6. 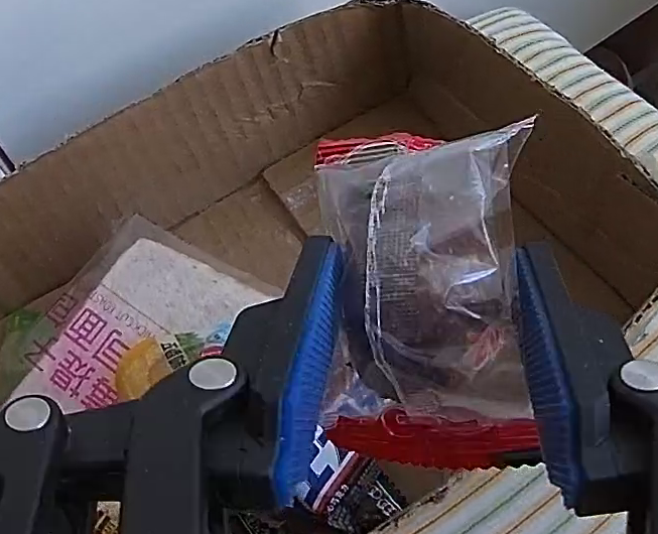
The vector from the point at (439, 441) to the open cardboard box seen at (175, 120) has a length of 17.3 centimeters.
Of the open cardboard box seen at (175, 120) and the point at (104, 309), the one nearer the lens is the point at (104, 309).
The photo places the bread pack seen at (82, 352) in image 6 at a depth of 19.1 centimeters.
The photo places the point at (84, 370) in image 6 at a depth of 18.9 centimeters.
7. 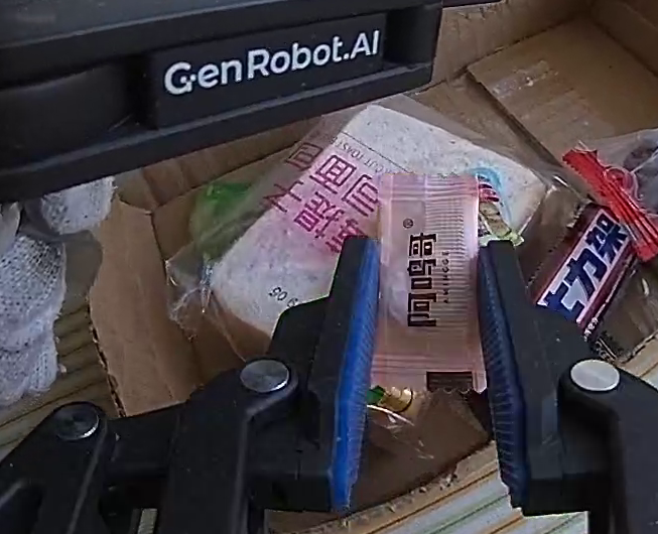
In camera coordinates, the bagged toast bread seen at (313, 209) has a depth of 19.6 centimeters.
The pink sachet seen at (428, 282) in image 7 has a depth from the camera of 12.2 centimeters.
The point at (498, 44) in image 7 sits 27.2 centimeters from the camera.
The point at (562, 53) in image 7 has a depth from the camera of 26.7 centimeters.
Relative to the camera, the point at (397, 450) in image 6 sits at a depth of 11.9 centimeters.
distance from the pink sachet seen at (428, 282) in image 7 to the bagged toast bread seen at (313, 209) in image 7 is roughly 8.1 centimeters
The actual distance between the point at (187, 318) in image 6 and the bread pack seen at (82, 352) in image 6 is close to 3.7 centimeters.
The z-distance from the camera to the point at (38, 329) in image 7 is 11.9 centimeters.
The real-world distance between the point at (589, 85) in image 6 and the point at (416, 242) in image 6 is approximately 21.0 centimeters.
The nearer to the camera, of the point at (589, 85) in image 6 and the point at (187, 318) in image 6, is the point at (187, 318) in image 6.
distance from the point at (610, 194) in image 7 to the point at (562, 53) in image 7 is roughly 12.0 centimeters
